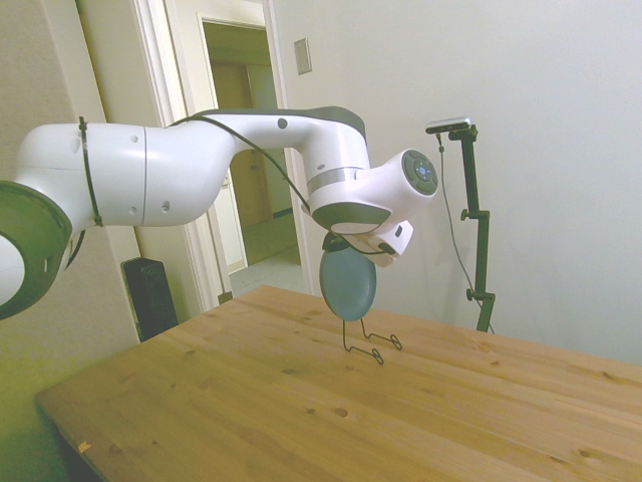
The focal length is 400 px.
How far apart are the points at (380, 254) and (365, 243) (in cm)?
3.4
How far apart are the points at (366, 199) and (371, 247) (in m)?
0.207
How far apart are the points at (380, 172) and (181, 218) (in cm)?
25.6
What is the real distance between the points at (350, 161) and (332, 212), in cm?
7.4
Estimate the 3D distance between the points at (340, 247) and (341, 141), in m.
0.290
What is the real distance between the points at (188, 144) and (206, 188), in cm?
4.9
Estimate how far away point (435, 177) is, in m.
0.540
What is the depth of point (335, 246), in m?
0.792
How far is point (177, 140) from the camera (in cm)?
41.1
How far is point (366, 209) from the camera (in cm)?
52.4
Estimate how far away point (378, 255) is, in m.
0.722
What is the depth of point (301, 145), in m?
0.562
